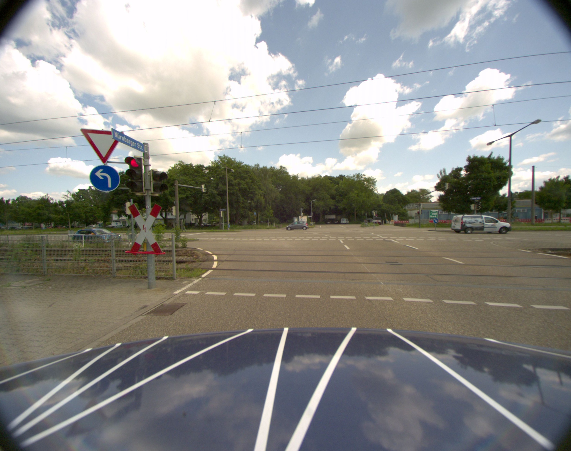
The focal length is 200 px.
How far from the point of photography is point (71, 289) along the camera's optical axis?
17.7 ft

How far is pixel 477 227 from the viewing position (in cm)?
1877

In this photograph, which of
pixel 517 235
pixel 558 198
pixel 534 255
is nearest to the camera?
pixel 534 255

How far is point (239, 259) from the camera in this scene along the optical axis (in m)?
9.37

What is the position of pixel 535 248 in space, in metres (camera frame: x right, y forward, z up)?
(12.09, 9.75, -1.02)

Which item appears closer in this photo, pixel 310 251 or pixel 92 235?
pixel 310 251

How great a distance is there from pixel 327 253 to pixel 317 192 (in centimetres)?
6335

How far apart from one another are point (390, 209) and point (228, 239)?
5551cm

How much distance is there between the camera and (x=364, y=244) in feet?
41.0

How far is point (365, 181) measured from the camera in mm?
65672

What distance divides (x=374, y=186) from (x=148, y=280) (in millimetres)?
70590

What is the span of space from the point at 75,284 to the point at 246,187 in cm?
3960

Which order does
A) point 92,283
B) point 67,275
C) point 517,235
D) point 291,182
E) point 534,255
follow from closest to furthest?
point 92,283, point 67,275, point 534,255, point 517,235, point 291,182

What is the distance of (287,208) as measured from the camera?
58.8 meters

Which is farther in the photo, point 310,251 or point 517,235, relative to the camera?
point 517,235

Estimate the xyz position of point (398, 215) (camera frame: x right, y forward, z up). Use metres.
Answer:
(33.35, 59.87, 3.59)

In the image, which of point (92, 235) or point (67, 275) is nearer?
point (67, 275)

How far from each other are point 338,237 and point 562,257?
11.6 meters

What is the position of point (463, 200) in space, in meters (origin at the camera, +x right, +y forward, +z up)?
(29.71, 33.75, 4.55)

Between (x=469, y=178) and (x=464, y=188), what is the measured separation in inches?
121

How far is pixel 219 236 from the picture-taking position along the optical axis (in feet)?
75.6

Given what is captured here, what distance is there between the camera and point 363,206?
250ft

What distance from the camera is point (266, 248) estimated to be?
510 inches
